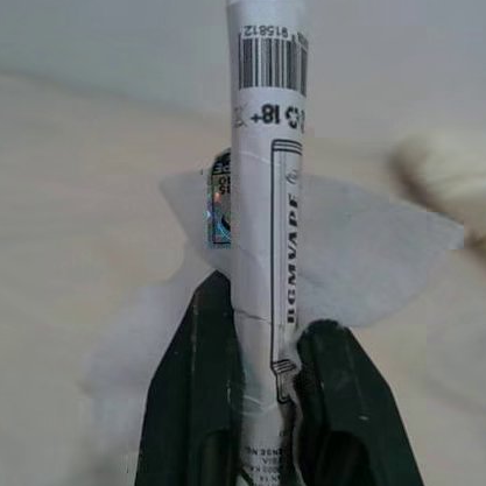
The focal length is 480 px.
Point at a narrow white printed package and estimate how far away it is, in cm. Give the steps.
Pixel: (268, 43)
Edges: (232, 231), (298, 230)
Span in the image = sqrt((298 - 232)**2 + (231 - 230)**2) = 66 px
True span ~ 1.1 cm
Depth = focal length * true span / span in the image = 480 * 1.1 / 66 = 8.0 cm
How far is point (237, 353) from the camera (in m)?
0.08
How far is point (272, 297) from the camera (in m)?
0.08
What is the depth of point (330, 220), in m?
0.11
